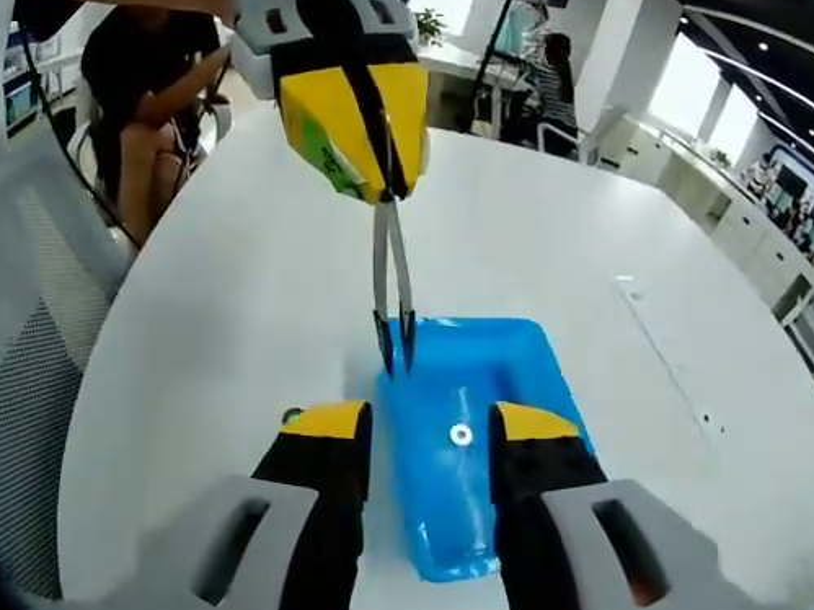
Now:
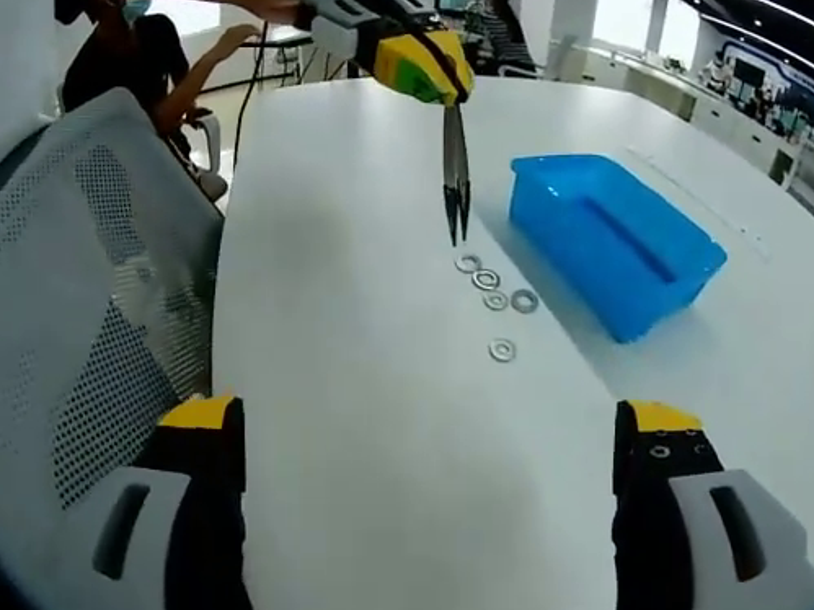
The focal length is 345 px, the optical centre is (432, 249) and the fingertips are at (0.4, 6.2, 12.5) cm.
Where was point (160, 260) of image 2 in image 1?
[58, 318]
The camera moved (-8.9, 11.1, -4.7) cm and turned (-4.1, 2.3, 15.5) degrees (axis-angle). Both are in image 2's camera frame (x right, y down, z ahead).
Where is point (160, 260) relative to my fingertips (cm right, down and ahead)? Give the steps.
In image 1: (58, 318)
Lens distortion: too large to triangulate
Depth ≈ 19.6 cm
Right of the camera ≈ -20.0 cm
Down from the camera ≈ 0.8 cm
From the fingertips = (right, down, depth) - fingertips = (-20.0, 0.8, 19.6) - (0.4, 6.2, 12.5) = (-20.4, -5.4, 7.1) cm
Between the fingers? no
